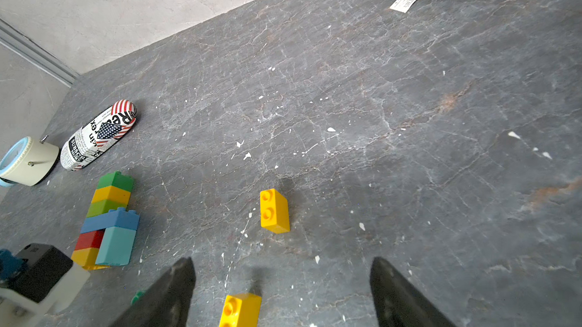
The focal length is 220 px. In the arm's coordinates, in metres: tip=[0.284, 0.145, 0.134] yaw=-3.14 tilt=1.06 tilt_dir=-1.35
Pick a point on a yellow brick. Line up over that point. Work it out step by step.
Yellow brick: pixel (240, 311)
Going straight down, the gripper lands at: (335, 278)
Offset right in the image ≈ -0.072 m
Offset up in the image ≈ -0.023 m
Image right, in the arm's axes = (cos(yaw), sin(yaw)) = (cos(-3.14), sin(-3.14)) = (-1.000, -0.002)
Image up, in the arm's axes = (-sin(yaw), cos(yaw)) = (0.002, -1.000)
Move = offset right × image right + offset up × image up = -0.072 × (-1.000, -0.002) + (-0.023) × (0.002, -1.000) = (0.072, 0.023) m
New position = tip + move = (0.284, 0.145) + (0.072, 0.023) = (0.356, 0.168) m
Distance to move = √(0.072² + 0.023²) = 0.076 m
Lined up before the move (within 0.02 m)? 0.076 ≥ 0.02, so no
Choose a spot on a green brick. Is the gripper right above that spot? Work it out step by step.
Green brick: pixel (116, 179)
Going straight down, the gripper lands at: (335, 278)
Offset right in the image ≈ -0.296 m
Offset up in the image ≈ 0.115 m
Image right, in the arm's axes = (cos(yaw), sin(yaw)) = (cos(-3.14), sin(-3.14)) = (-1.000, -0.002)
Image up, in the arm's axes = (-sin(yaw), cos(yaw)) = (0.002, -1.000)
Move = offset right × image right + offset up × image up = -0.296 × (-1.000, -0.002) + 0.115 × (0.002, -1.000) = (0.296, -0.114) m
New position = tip + move = (0.284, 0.145) + (0.296, -0.114) = (0.580, 0.031) m
Distance to move = √(0.296² + (-0.114)²) = 0.317 m
Lined up (within 0.02 m)? 0.317 ≥ 0.02, so no
